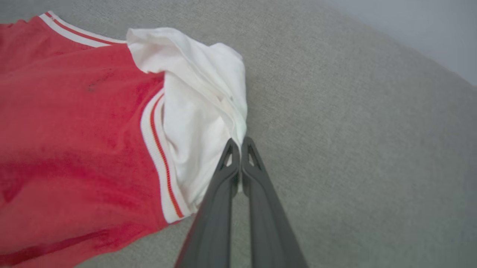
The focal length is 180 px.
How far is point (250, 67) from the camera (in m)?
0.204
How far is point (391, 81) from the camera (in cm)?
22.2
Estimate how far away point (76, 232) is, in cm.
14.6
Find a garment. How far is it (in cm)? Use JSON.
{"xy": [116, 132], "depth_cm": 16.7}
